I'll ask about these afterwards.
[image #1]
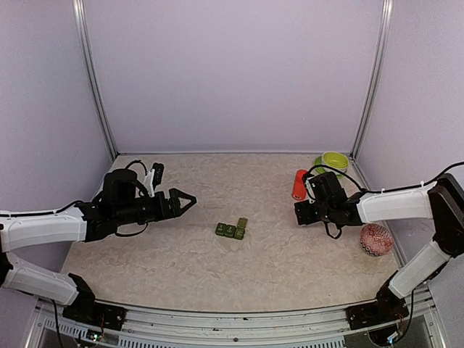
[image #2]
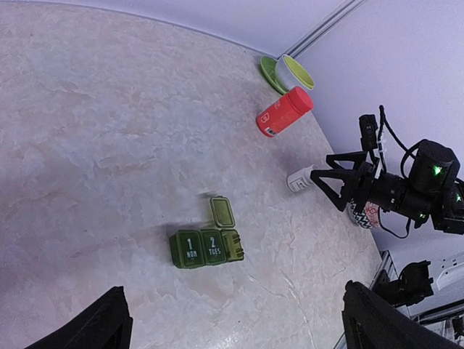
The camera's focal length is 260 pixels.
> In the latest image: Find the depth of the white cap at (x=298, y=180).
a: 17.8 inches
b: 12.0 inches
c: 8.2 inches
a
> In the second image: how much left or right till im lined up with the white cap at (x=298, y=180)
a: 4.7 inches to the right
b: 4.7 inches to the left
a
